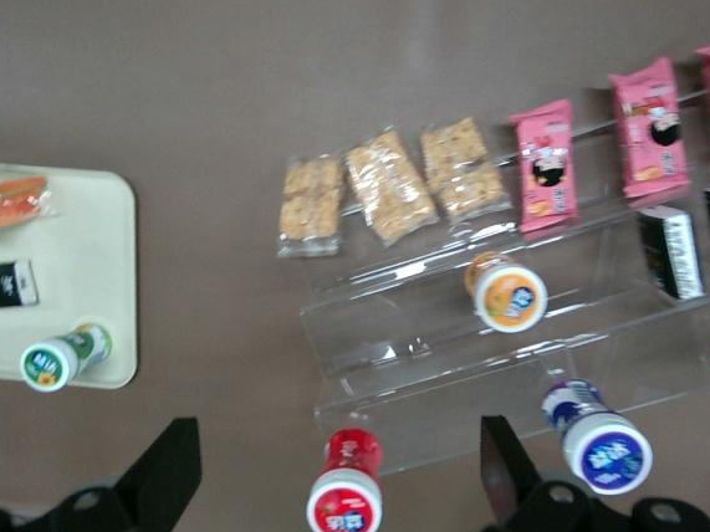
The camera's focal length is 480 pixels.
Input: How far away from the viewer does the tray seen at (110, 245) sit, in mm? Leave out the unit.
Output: 584
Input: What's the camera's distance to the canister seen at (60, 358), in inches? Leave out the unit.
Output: 20.6
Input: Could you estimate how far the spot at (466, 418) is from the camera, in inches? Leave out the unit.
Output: 21.6
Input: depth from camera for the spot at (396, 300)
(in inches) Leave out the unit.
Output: 22.1
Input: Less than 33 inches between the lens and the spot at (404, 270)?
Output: yes
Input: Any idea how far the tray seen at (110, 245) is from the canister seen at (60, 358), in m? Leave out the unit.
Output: 0.139
